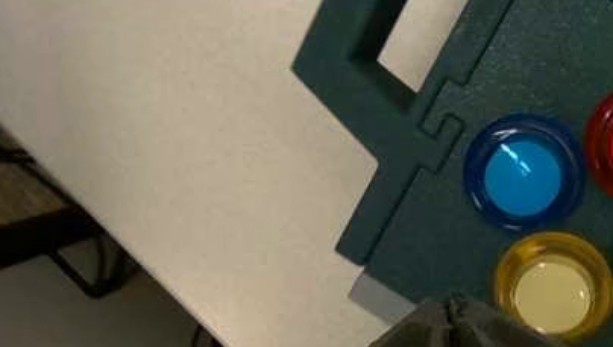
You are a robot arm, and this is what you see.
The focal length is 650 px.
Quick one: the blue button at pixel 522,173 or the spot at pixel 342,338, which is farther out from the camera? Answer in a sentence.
In this photo, of the spot at pixel 342,338 and the blue button at pixel 522,173, the more distant one is the spot at pixel 342,338.
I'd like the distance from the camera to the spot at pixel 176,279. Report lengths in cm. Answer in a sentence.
Measured from the camera, the spot at pixel 176,279 is 32.4 cm away.
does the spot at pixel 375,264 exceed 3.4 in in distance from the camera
Yes
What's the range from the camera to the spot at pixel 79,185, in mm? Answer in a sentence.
Seen from the camera, the spot at pixel 79,185 lies at a depth of 337 mm.
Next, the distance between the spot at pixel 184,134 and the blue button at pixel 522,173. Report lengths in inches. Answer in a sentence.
The blue button at pixel 522,173 lies at a distance from the spot at pixel 184,134 of about 7.3 in.
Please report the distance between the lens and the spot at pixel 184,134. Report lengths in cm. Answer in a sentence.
The z-distance from the camera to the spot at pixel 184,134 is 30.9 cm.
